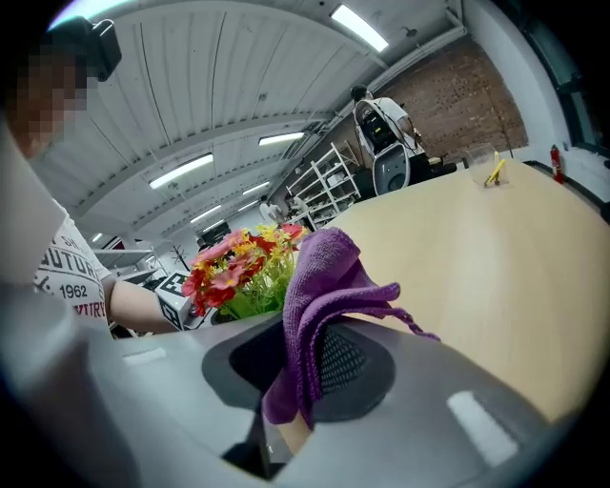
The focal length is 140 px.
**Question:** Could you estimate how far the surface at [214, 209] is from the camera in meters?
**Answer:** 4.85

**Question:** Could you estimate how far the surface at [273, 160] is from the camera in meters?
**Answer:** 4.53

**Question:** Could you estimate how far the surface at [281, 108] is from the camera in meters?
**Answer:** 2.36

**Question:** Could you estimate how far the surface at [302, 210] is from the camera in meters?
**Answer:** 4.35

**Question:** Could you estimate how far the surface at [309, 113] is from the camera in meters?
**Answer:** 2.94

**Question:** Could you estimate how far the surface at [403, 281] is from the camera in meters?
**Answer:** 0.21

**Question:** Tell me the distance from the viewpoint to the surface at [233, 144]. I need it in meters.
**Answer:** 2.74

